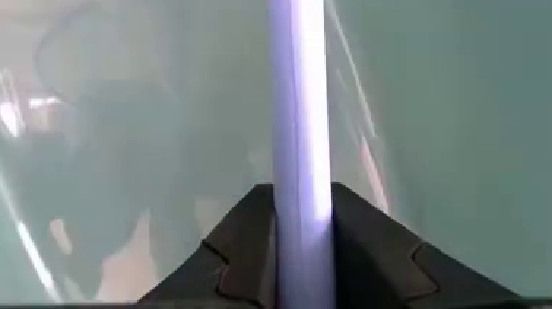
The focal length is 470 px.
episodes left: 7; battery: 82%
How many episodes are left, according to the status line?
There are 7 episodes left.
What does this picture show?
A pale lavender rod-like object stands upright between the dark fingers of a gripper, against a shiny greenish surface with reflections.
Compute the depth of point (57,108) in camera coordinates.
17.4 cm.
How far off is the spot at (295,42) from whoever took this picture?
8.8 cm.
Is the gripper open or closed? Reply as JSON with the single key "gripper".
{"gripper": "closed"}
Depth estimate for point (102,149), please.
18.1 cm.
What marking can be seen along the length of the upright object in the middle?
A thin, darker line runs lengthwise along it.
